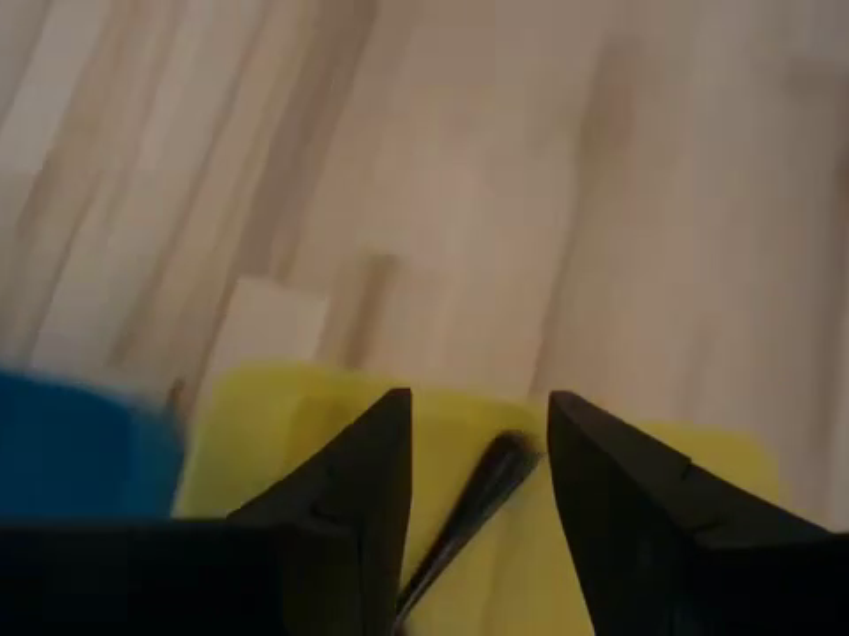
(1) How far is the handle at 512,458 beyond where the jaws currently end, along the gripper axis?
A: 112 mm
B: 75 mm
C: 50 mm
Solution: A
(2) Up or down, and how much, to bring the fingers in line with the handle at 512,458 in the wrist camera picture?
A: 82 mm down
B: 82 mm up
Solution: A
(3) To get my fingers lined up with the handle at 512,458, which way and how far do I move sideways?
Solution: 19 mm to the right
